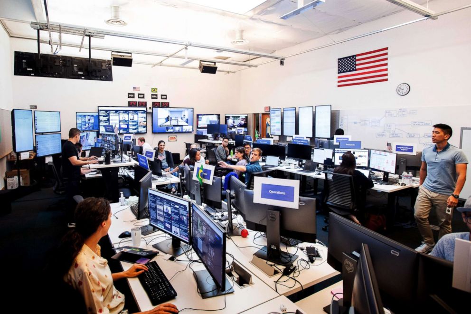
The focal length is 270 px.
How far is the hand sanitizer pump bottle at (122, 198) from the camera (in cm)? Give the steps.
Edge pixels: (122, 191), (122, 205)
True span ≈ 17.8 cm
Span in the image = 205 - 191 = 14 px
Depth = focal length · true span / span in the image = 270 · 17.8 / 14 = 343.3 cm
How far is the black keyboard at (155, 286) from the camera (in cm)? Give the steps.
Edge pixels: (146, 263), (166, 302)
True span ≈ 28.5 cm
Span in the image = √((166 - 146)² + (302 - 263)²) = 44 px
Depth = focal length · true span / span in the image = 270 · 28.5 / 44 = 174.9 cm
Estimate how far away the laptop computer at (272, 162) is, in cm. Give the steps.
Edge pixels: (265, 161), (279, 161)
True span ≈ 34.8 cm
Span in the image = 279 - 265 = 14 px
Depth = focal length · true span / span in the image = 270 · 34.8 / 14 = 671.1 cm
